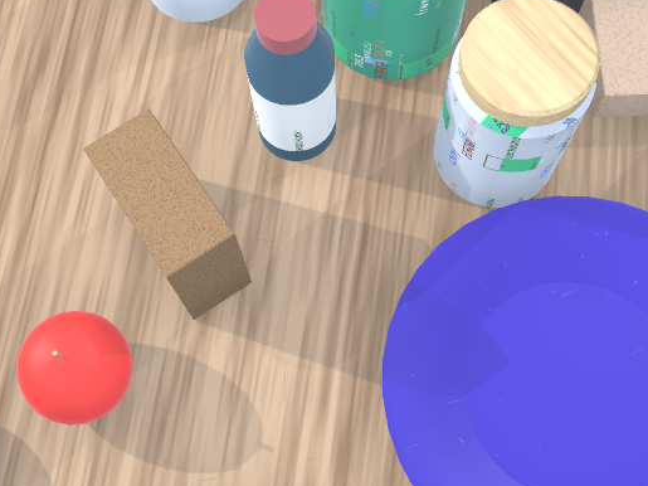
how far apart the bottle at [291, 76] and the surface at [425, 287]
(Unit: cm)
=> 13.8 centimeters
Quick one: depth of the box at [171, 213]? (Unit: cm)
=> 46.3 centimeters
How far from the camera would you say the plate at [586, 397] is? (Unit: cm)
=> 51.5 centimeters
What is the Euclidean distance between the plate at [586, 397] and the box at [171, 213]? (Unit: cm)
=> 24.3 centimeters
